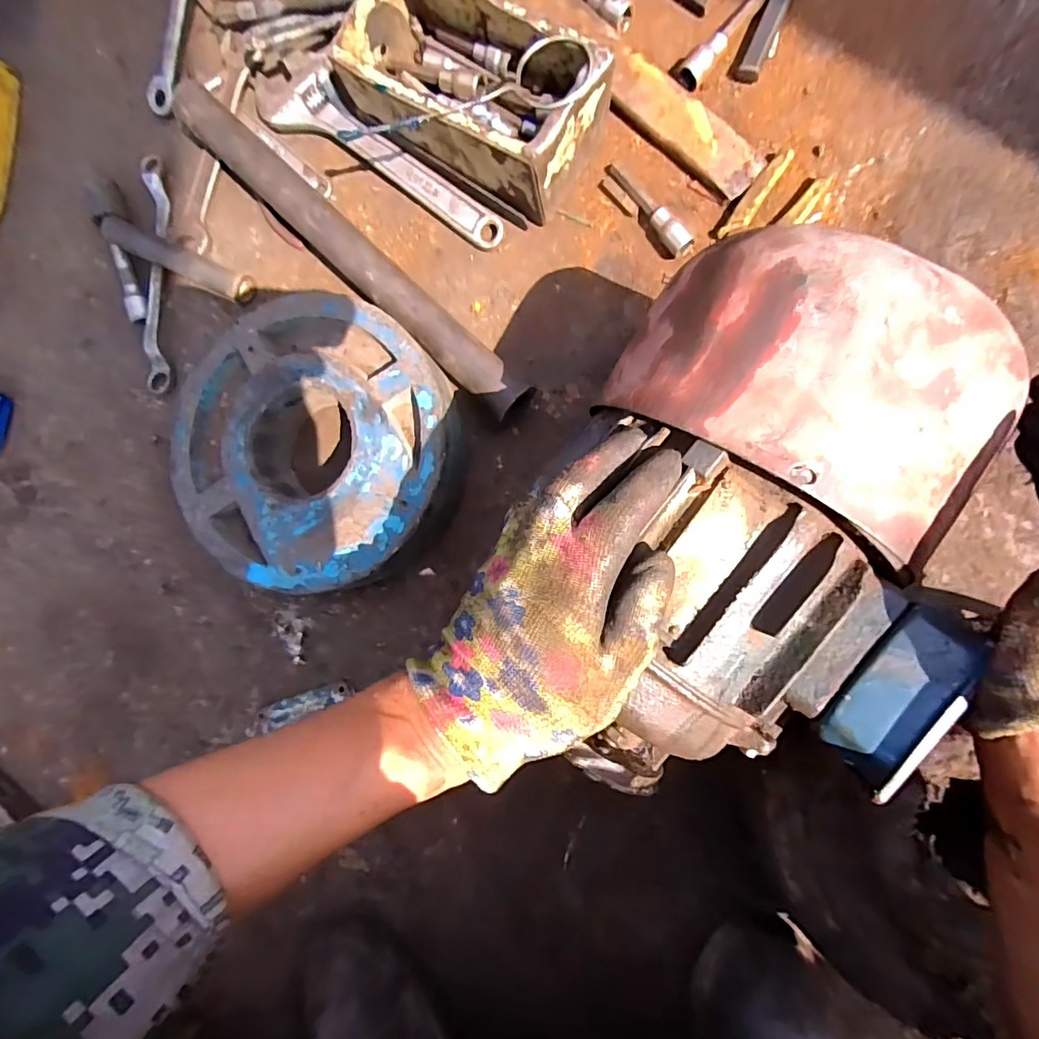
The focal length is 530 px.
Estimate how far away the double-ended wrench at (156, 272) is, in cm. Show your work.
Edge pixels: (155, 156), (159, 396)
True size parallel to the image plane: about 23.4 cm
Apparent size = sqrt((159 - 155)^2 + (396 - 156)^2) = 240 px
Distance = focal length * true size / apparent size = 530 * 23.4 / 240 = 51.7 cm
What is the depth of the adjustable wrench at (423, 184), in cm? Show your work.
Edge pixels: (292, 77), (487, 250)
True size parallel to the image plane: about 23.6 cm
Apparent size = sqrt((487 - 292)^2 + (250 - 77)^2) = 261 px
Distance = focal length * true size / apparent size = 530 * 23.6 / 261 = 47.9 cm
